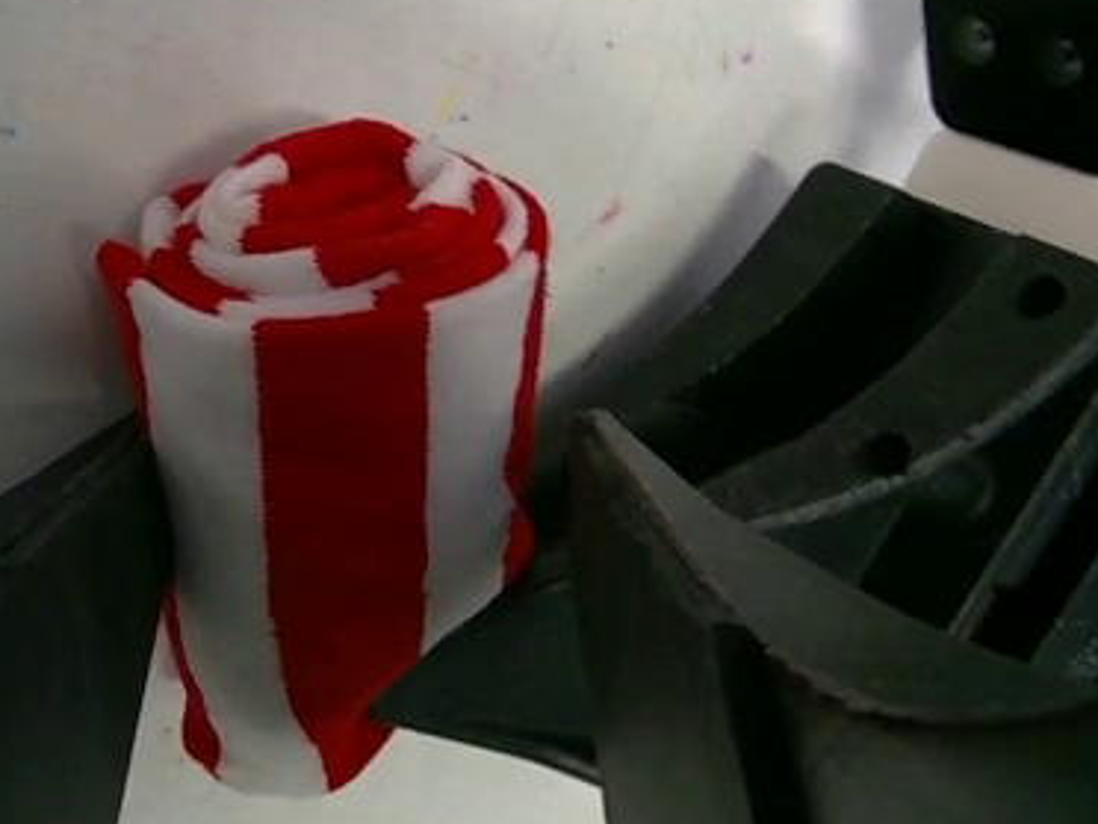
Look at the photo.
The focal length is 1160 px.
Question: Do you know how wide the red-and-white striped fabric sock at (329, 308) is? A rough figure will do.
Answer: About 2 in, judging by the image.

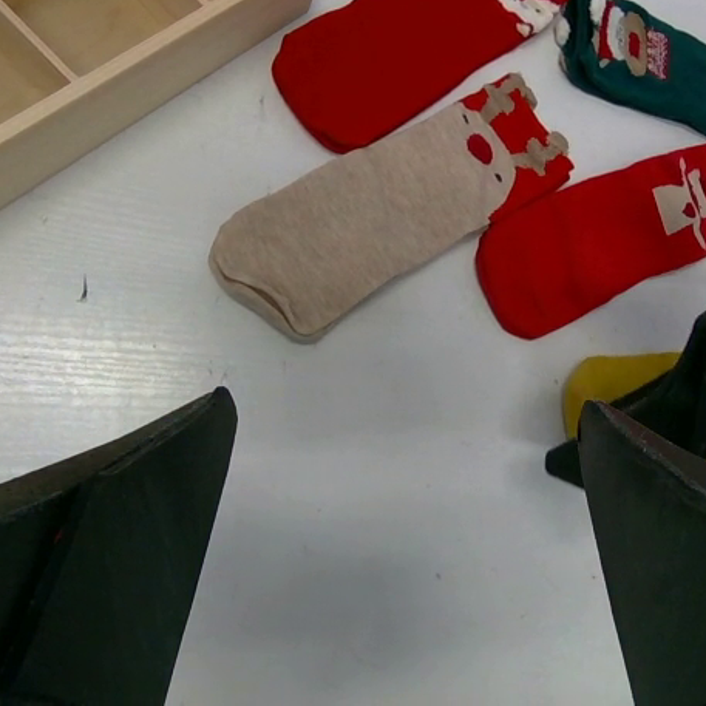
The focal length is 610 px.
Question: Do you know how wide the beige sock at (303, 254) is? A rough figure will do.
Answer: About 3 in, judging by the image.

